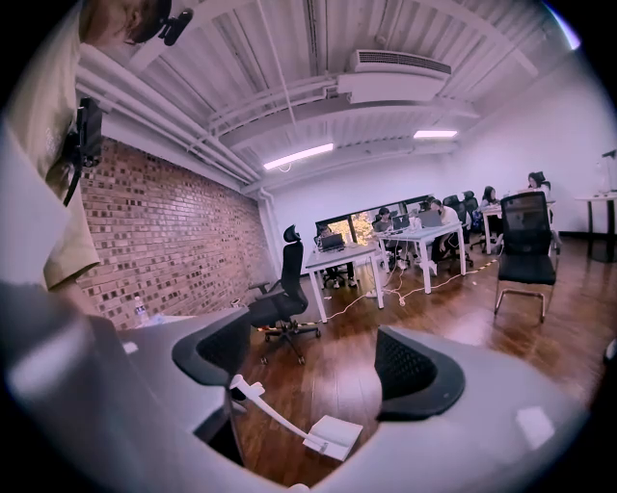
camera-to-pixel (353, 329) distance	1.36 metres
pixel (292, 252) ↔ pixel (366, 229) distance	2.93 metres
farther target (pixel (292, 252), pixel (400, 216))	pixel (400, 216)
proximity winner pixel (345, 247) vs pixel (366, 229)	pixel (345, 247)
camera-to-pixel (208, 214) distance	1.80 metres
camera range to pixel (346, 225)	3.84 metres
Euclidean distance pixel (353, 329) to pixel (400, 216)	1.92 metres
